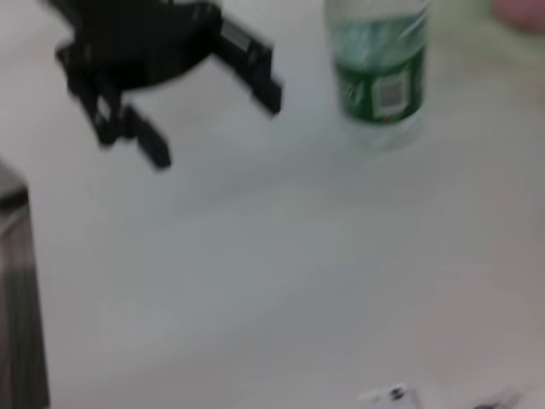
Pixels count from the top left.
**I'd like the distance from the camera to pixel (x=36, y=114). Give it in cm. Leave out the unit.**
47.8

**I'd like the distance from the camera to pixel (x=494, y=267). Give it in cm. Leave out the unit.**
31.1

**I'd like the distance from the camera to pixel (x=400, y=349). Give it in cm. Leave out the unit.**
29.3

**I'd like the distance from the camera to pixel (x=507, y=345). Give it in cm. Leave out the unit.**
28.4

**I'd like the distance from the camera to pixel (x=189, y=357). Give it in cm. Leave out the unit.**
31.3

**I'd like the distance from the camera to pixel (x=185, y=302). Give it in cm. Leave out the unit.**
33.5

